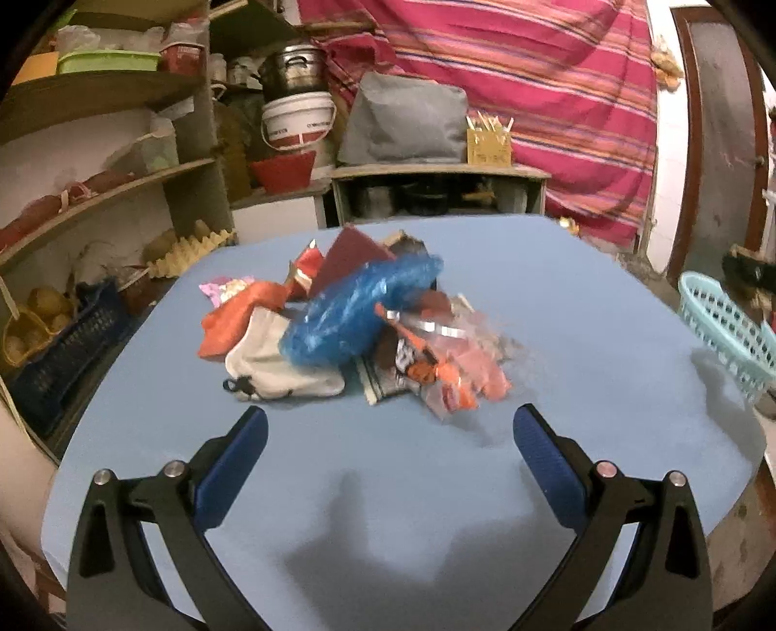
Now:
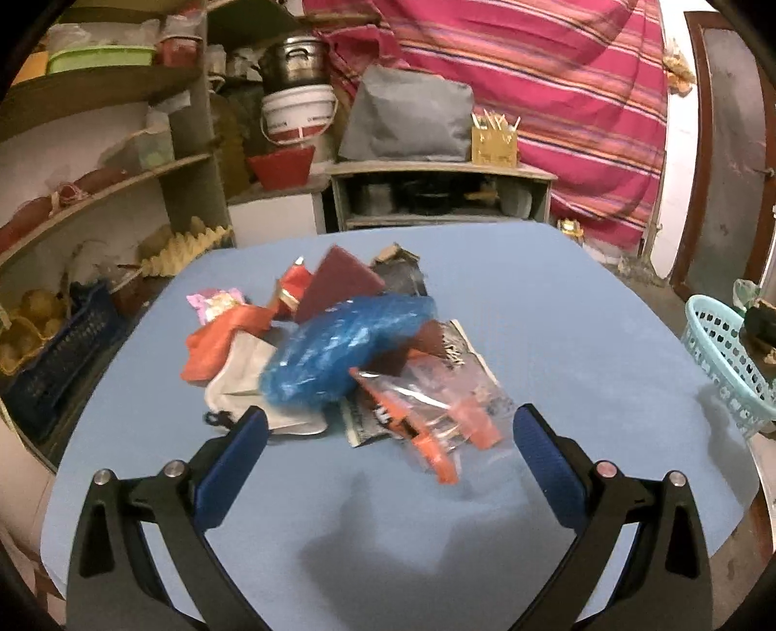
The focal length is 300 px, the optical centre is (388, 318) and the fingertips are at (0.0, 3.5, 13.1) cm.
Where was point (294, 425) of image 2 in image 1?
[314, 384]
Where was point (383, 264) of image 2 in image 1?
[391, 245]
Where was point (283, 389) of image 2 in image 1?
[306, 342]
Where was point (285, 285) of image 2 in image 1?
[299, 266]
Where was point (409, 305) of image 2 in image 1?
[421, 262]
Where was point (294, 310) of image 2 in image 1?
[308, 288]
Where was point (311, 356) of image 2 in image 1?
[332, 309]
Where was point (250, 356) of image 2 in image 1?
[268, 329]
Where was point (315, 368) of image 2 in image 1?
[338, 320]
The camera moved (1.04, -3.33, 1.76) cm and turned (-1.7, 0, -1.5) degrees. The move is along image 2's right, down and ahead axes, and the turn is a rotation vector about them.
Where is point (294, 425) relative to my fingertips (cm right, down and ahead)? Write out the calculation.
Match in image 1: (314, 384)
Lens distortion: too large to triangulate
Depth by eye: about 18.6 cm
Right of the camera: about -6.4 cm
Down from the camera: about 7.2 cm
Offset = (right, down, depth) - fingertips = (-6.4, 7.2, 18.6) - (0.0, 3.5, 13.1) = (-6.4, 3.7, 5.5) cm
Would closing now pinch that exact spot? no
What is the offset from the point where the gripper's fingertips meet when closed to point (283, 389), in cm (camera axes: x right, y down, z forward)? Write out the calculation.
Match in image 1: (306, 342)
Lens distortion: small
Corrected for the turn = (306, 342) rotated by (1.7, 0, 1.5) degrees = (306, 331)
Shift in y = 331 - 389 = -58 px
Pixels from centre = 331 - 318 = 13 px
Depth = (focal length * move down - pixels from centre * move ahead) / shift = (300 * (-3.33) - 13 * 1.76) / (-58) = (-999 - 22.88) / (-58) = -1021.88 / (-58) = 17.6 cm
Right of the camera: about -6.6 cm
Down from the camera: about 4.4 cm
Offset = (right, down, depth) - fingertips = (-6.6, 4.4, 17.6) - (0.0, 3.5, 13.1) = (-6.6, 0.9, 4.5) cm
Would closing now pinch that exact spot? no
